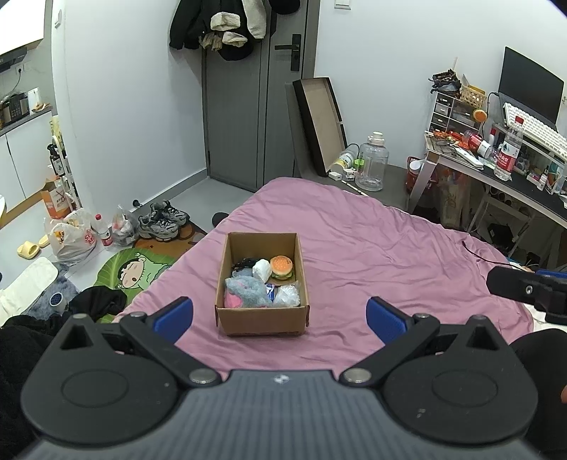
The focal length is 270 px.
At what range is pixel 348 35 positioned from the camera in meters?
0.932

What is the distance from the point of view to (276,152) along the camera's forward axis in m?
1.510

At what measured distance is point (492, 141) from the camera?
76.5cm

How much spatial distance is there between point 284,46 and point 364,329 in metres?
1.308

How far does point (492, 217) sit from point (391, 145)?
0.643 m

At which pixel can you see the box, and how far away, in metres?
[261,283], 0.472 metres

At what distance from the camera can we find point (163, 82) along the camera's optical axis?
4.002ft

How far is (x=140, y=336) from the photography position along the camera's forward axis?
7.3cm

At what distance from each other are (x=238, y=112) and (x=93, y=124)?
0.859m

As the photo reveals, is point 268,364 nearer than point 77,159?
Yes

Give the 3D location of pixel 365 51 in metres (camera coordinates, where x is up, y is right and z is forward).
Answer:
(0.846, 0.389, 0.943)

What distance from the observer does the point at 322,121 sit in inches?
41.83

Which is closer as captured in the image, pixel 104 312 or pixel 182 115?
pixel 104 312

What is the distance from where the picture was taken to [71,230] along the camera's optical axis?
1.043 meters

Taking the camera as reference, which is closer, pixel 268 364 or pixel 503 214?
pixel 268 364

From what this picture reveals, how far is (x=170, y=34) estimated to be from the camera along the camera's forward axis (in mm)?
1052

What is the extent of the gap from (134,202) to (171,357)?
61.49 inches

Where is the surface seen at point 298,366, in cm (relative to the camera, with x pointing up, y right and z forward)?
(-22.0, 3.0, 40.6)
